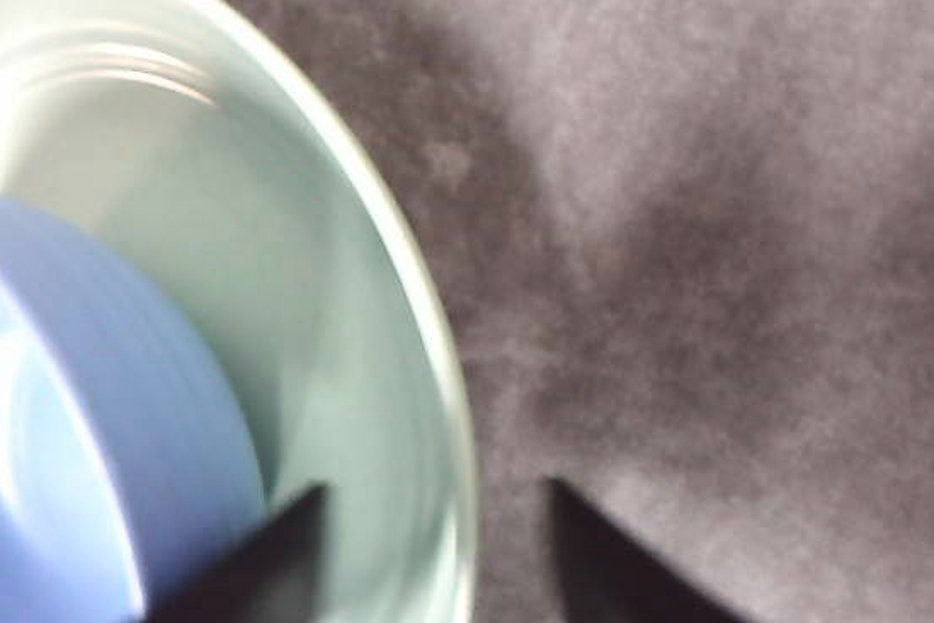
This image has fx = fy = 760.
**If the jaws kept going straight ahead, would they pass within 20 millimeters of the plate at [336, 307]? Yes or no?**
No

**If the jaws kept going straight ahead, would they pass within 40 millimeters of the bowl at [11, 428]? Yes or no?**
No

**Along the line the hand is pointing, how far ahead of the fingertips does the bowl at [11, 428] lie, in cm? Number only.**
3.0

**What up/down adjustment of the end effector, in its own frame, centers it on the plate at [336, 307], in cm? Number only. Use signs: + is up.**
2.7

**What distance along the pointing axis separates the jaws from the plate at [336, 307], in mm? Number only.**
19

